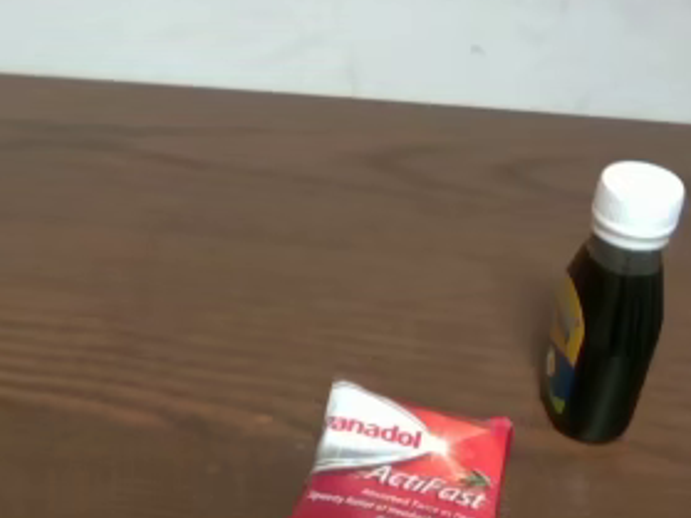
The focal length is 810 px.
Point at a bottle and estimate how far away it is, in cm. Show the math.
Location: (612, 288)
Edges: (558, 291), (662, 312)
Size in pixels = sqrt((662 - 558)^2 + (312 - 291)^2) = 106 px
Actual size ≈ 3.8 cm
Depth = focal length * actual size / size in pixels = 810 * 3.8 / 106 = 29.0 cm
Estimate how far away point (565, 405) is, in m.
0.33
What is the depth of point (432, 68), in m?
0.57
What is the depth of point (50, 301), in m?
0.40
